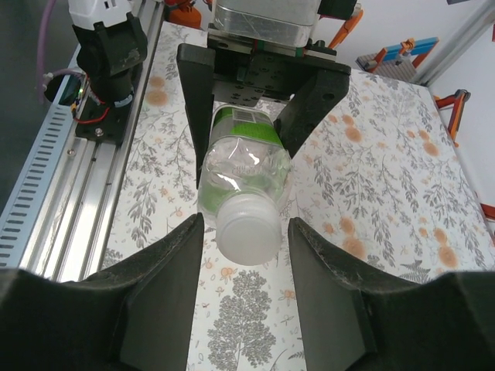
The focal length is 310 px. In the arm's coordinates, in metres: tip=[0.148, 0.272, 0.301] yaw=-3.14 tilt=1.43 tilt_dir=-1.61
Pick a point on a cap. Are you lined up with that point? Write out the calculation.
Cap: at (248, 219)
Going straight down, the gripper lands at: (245, 223)
Gap right in the picture ≈ -0.001 m
Gap up in the picture ≈ -0.003 m
Picture right, in the arm's axes = (cos(yaw), sin(yaw)) = (cos(-3.14), sin(-3.14)) = (-1.000, -0.002)
Picture up, in the arm's axes = (-sin(yaw), cos(yaw)) = (0.002, -1.000)
Move = gap right · picture right + gap up · picture up = -0.001 · (-1.000, -0.002) + (-0.003) · (0.002, -1.000) = (0.001, 0.003) m
Goal = tip + move = (0.148, 0.272) + (0.001, 0.003) = (0.149, 0.275) m
Distance to move = √(0.001² + 0.003²) = 0.003 m
Lined up (within 0.02 m)? 0.003 < 0.02, so yes
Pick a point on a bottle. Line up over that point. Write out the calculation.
Bottle: at (246, 173)
Going straight down, the gripper lands at: (245, 223)
Gap right in the picture ≈ 0.001 m
Gap up in the picture ≈ 0.031 m
Picture right, in the arm's axes = (cos(yaw), sin(yaw)) = (cos(-3.14), sin(-3.14)) = (-1.000, -0.002)
Picture up, in the arm's axes = (-sin(yaw), cos(yaw)) = (0.002, -1.000)
Move = gap right · picture right + gap up · picture up = 0.001 · (-1.000, -0.002) + 0.031 · (0.002, -1.000) = (-0.001, -0.031) m
Goal = tip + move = (0.148, 0.272) + (-0.001, -0.031) = (0.147, 0.241) m
Distance to move = √((-0.001)² + (-0.031)²) = 0.031 m
Lined up before the move (within 0.02 m)? 0.031 ≥ 0.02, so no
